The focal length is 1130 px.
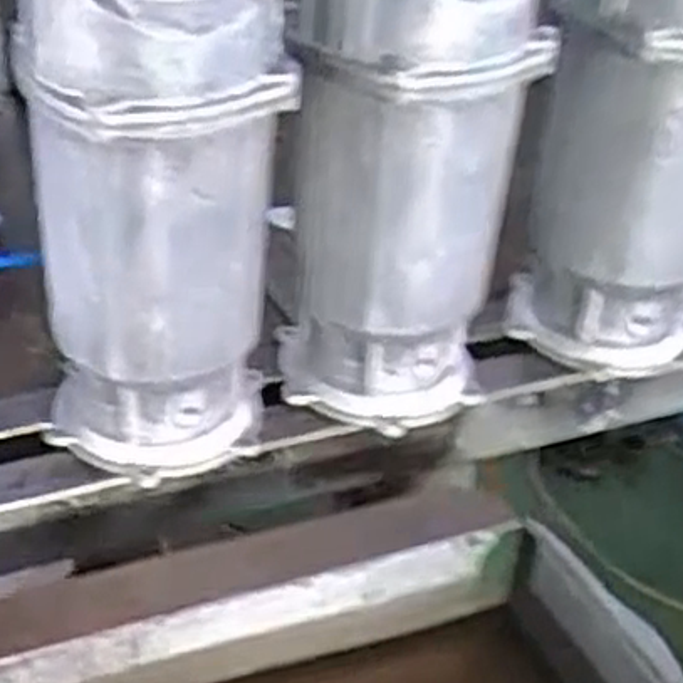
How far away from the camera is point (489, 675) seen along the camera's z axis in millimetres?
732

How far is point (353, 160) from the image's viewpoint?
2.061 feet

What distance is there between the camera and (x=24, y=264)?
32.08 inches

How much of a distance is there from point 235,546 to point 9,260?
1.051 ft

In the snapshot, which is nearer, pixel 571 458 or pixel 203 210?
pixel 203 210

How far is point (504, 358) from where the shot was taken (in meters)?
0.799

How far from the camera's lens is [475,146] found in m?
0.616

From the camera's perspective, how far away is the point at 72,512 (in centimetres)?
65.5

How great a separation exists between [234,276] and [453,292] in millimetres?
139

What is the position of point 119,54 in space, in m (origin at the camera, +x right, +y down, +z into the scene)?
(-0.101, -0.131, 0.511)

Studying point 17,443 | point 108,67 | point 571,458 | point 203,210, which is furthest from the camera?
point 571,458

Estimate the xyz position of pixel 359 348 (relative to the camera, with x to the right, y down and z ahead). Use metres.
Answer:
(0.011, 0.004, 0.690)

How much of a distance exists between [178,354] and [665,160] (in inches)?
12.80

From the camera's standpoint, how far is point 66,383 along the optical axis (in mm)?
713

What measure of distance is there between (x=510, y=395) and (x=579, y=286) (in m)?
0.085

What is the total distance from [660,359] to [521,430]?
10.8cm

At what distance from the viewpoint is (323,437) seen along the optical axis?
71.1 centimetres

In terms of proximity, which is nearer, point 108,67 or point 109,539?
point 108,67

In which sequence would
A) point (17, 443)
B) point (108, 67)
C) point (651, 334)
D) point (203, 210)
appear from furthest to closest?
point (651, 334)
point (17, 443)
point (203, 210)
point (108, 67)

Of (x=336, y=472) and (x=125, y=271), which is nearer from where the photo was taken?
(x=125, y=271)

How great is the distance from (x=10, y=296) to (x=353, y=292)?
282mm

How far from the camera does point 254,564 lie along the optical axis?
616 mm

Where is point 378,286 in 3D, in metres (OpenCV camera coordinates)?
(0.021, -0.032, 0.661)
